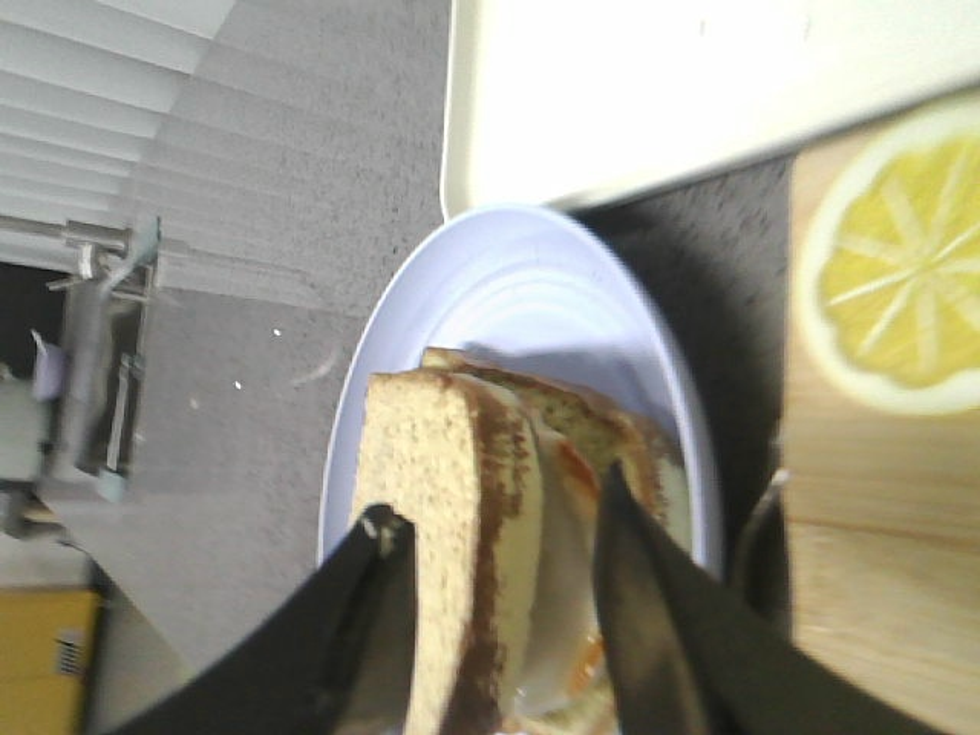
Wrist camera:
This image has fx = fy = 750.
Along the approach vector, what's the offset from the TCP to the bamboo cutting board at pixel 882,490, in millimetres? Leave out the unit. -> 37
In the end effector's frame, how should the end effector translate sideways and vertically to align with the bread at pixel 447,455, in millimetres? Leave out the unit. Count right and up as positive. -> [-13, -23]
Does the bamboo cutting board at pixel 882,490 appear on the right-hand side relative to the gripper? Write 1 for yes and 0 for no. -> 1
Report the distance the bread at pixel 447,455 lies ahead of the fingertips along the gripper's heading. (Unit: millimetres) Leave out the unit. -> 74
